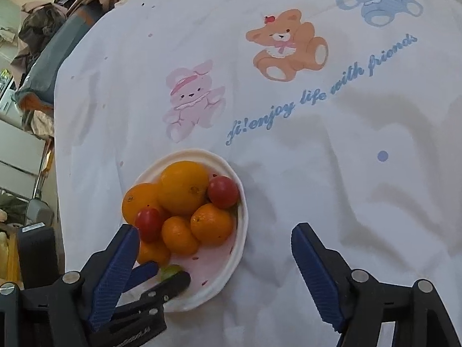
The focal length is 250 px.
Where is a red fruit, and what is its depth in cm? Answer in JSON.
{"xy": [221, 189], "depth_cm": 23.9}
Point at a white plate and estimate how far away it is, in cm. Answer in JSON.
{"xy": [210, 267], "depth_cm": 24.8}
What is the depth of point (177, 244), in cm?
24.9
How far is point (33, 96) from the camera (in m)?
0.464
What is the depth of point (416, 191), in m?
0.155
